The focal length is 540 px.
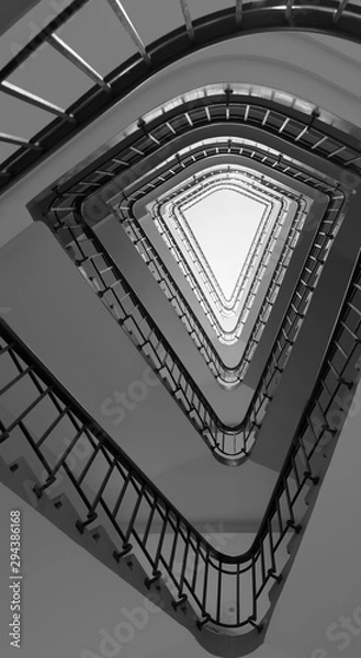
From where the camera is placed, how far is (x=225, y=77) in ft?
14.6

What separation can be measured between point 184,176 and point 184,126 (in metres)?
3.17

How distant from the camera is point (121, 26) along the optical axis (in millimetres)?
3598

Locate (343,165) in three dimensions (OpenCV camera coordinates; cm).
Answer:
(192, -193, 633)

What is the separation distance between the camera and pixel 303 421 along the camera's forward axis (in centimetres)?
358

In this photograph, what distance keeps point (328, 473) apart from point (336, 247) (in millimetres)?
3379

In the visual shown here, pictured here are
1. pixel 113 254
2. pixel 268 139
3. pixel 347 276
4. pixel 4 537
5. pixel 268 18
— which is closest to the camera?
pixel 4 537

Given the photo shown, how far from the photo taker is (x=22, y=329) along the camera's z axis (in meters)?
5.81

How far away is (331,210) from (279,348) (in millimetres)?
2056

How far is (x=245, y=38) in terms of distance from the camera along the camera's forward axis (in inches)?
164

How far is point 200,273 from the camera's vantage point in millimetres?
13820

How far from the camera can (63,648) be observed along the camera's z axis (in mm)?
3543

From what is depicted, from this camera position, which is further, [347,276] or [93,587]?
[347,276]

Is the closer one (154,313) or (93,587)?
(93,587)

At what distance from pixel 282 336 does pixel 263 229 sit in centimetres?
775

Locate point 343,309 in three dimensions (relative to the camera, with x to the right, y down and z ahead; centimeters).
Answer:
(103, -12, 340)

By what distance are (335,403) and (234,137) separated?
517cm

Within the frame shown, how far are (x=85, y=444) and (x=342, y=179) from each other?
4.50 metres

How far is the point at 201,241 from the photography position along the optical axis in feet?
55.1

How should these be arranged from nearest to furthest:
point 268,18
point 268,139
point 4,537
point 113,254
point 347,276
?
point 4,537 → point 268,18 → point 347,276 → point 268,139 → point 113,254

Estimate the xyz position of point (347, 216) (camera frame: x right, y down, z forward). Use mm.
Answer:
(1935, -1305, 6254)

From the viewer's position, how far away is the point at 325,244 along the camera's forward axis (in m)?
6.48
